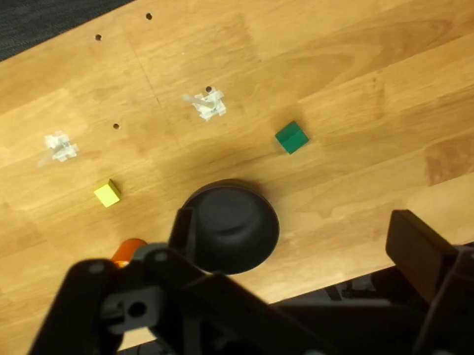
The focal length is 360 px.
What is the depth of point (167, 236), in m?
0.667
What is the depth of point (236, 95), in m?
0.559
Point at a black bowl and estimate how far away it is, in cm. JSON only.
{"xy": [235, 230], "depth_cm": 65.4}
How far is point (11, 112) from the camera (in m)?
0.570
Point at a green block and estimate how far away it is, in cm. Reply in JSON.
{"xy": [292, 137], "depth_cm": 55.3}
